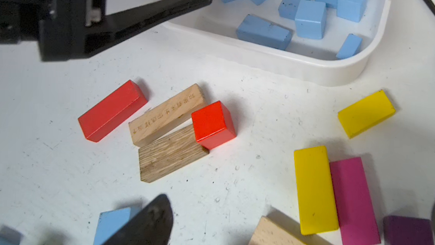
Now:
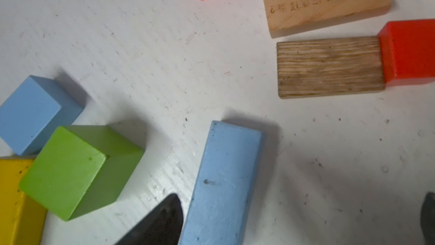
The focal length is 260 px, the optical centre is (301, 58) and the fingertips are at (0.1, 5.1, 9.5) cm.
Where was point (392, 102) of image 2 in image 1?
[218, 156]
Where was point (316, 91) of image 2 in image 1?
[163, 168]
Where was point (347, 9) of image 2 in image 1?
[178, 113]
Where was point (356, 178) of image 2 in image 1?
[200, 213]
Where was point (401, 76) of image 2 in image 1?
[199, 139]
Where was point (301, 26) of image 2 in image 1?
[153, 134]
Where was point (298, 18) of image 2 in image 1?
[150, 130]
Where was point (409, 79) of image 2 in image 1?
[209, 139]
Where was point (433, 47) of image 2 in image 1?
[216, 116]
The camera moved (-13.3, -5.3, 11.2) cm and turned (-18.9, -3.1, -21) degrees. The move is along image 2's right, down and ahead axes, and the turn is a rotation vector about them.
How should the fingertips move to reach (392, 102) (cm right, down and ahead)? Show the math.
Match in image 1: (218, 156)
Lens distortion: small
Corrected for the turn = (218, 156) rotated by (18.9, 3.1, 21) degrees = (224, 36)
Disparity in x = 224 - 392 = -168 px
Pixels from centre = 224 - 301 = -77 px
Depth = (focal length * move right - pixels from centre * move ahead) / disparity = (260 * (-13.3) - (-77) * 11.2) / (-168) = (-3458 - (-862.4)) / (-168) = -2595.6 / (-168) = 15.4 cm
Right of the camera: about 5.4 cm
Down from the camera: about 2.4 cm
From the fingertips = (right, down, depth) - fingertips = (5.4, 2.4, 15.4) - (0.1, 5.1, 9.5) = (5.3, -2.7, 5.9) cm
Between the fingers? no
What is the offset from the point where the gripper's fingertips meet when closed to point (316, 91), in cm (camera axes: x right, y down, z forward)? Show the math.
Match in image 1: (163, 168)
Lens distortion: small
Corrected for the turn = (163, 168) rotated by (18.9, 3.1, 21) degrees = (174, 28)
Disparity in x = 174 - 316 = -142 px
Pixels from centre = 174 - 301 = -127 px
Depth = (focal length * move right - pixels from centre * move ahead) / disparity = (260 * (-13.3) - (-127) * 11.2) / (-142) = (-3458 - (-1422.4)) / (-142) = -2035.6 / (-142) = 14.3 cm
Right of the camera = (x - centre x) * depth / focal length = (316 - 301) * 14.3 / 260 = 0.8 cm
Down from the camera = (y - centre y) * depth / focal length = (91 - 58) * 14.3 / 260 = 1.8 cm
From the fingertips = (right, down, depth) - fingertips = (0.8, 1.8, 14.3) - (0.1, 5.1, 9.5) = (0.7, -3.3, 4.8) cm
Between the fingers? no
